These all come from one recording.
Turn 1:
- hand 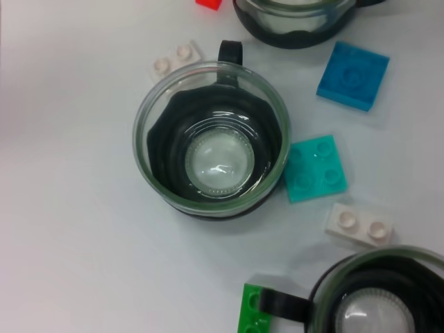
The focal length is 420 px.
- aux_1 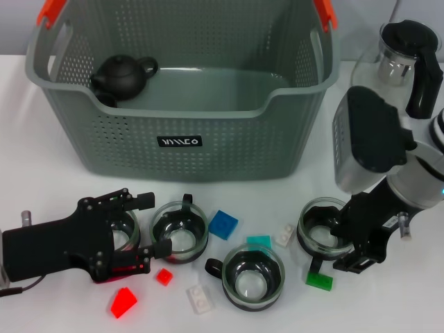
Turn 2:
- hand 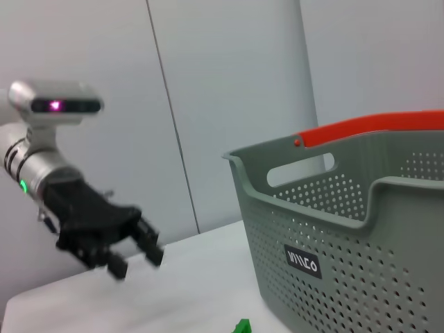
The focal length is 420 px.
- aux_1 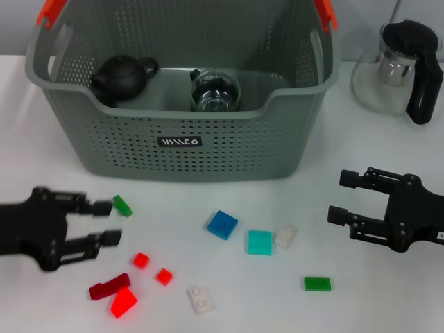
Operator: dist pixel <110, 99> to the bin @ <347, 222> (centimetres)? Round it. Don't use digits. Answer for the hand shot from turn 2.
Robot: sixty-one centimetres
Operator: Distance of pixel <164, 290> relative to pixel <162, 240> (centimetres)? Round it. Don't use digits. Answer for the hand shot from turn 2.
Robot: twenty-five centimetres
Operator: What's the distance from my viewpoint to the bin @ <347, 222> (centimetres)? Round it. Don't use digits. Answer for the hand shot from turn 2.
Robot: thirty-one centimetres
